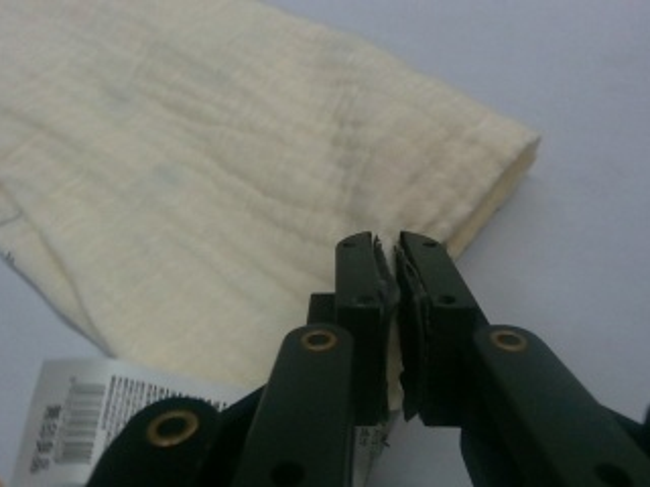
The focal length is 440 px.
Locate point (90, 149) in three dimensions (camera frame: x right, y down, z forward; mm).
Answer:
(-94, -38, 181)

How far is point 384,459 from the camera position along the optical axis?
0.389 feet

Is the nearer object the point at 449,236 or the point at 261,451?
the point at 261,451

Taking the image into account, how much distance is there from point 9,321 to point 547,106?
21.0cm

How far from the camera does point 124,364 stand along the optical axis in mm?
113

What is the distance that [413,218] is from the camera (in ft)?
0.42

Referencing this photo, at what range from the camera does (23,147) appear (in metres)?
0.18

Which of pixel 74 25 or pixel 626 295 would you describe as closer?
pixel 626 295

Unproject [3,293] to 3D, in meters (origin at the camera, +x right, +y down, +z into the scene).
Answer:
(-0.109, 0.017, 0.155)

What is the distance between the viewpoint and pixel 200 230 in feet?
0.50

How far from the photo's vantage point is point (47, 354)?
0.455 feet

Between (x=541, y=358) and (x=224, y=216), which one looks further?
(x=224, y=216)

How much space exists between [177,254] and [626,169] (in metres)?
0.16

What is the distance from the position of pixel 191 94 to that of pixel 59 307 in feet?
0.33

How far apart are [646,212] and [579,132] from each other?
0.04 meters

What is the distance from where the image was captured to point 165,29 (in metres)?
0.22

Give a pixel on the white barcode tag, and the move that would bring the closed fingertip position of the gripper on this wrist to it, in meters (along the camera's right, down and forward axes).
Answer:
(102, 416), offset (-0.066, 0.034, -0.007)

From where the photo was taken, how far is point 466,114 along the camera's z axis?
0.509ft
